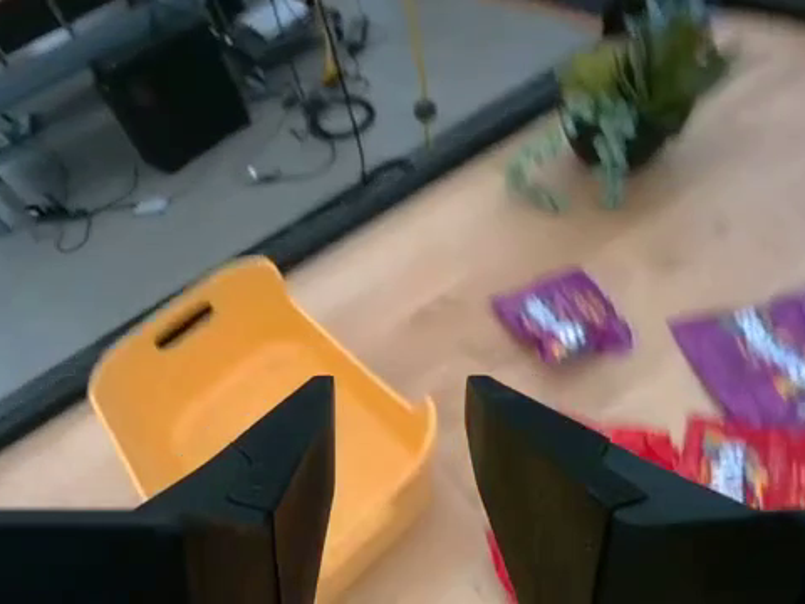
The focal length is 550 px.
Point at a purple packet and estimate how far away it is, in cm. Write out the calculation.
Position in the image: (557, 316)
Edge pixels: (515, 335), (611, 305)
Size in the image = √((611 − 515)² + (335 − 305)²) = 101 px
True size ≈ 6.2 cm
Depth = focal length × true size / size in the image = 550 × 6.2 / 101 = 33.8 cm
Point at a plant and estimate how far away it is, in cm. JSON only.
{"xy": [636, 81], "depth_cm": 37.6}
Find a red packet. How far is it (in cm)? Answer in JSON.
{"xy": [782, 468], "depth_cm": 25.8}
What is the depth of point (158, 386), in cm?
36.3
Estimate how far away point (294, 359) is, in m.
0.390
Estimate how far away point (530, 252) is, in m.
0.400
